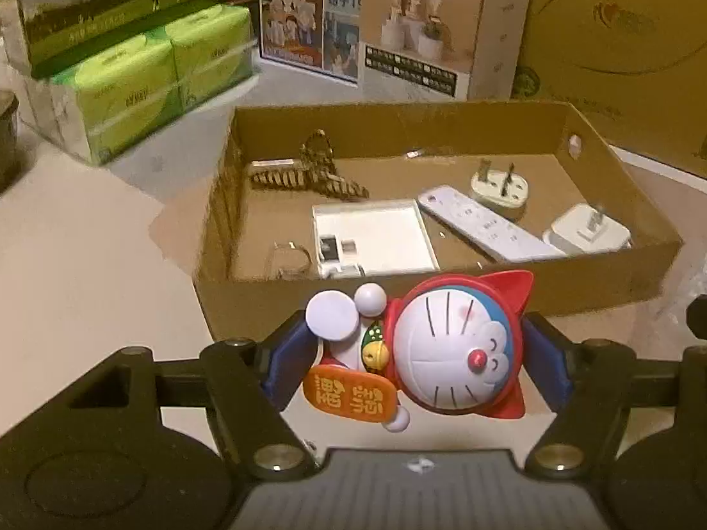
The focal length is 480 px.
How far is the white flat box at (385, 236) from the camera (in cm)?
38.3
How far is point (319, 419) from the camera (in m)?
0.258
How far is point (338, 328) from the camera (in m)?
0.137
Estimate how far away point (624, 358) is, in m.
0.092
